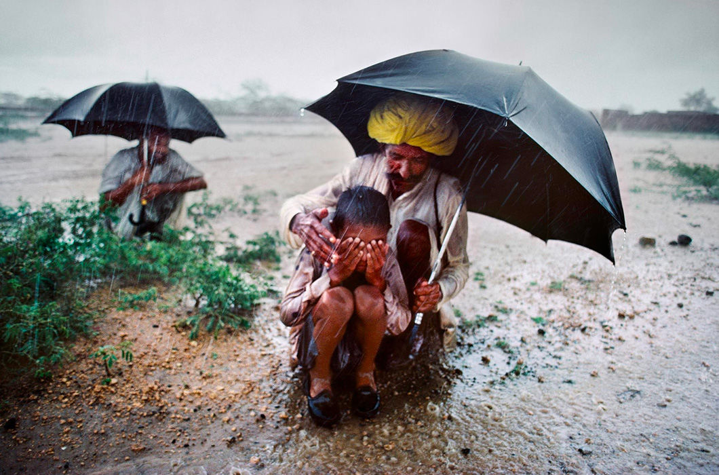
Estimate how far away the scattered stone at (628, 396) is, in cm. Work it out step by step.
Opposite edges: (618, 401), (640, 390)
Physical size: about 15.4 cm
Size in pixels = sqrt((640 - 618)^2 + (401 - 390)^2) = 25 px
Focal length: about 470 px
Distance from the camera = focal length * physical size / size in pixels = 470 * 15.4 / 25 = 289.5 cm
